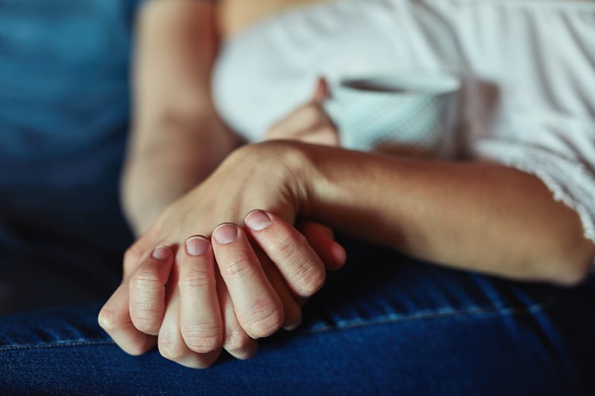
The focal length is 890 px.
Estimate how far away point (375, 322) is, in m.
0.538
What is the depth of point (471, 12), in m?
0.685
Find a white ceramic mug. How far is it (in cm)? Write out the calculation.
Location: (397, 112)
Edges: (326, 109), (457, 114)
Span in pixels = sqrt((457 - 326)**2 + (114 - 109)**2) = 131 px
Real span ~ 9.0 cm
Distance from the camera = focal length * real span / span in pixels = 890 * 9.0 / 131 = 61.1 cm
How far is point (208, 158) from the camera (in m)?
0.781
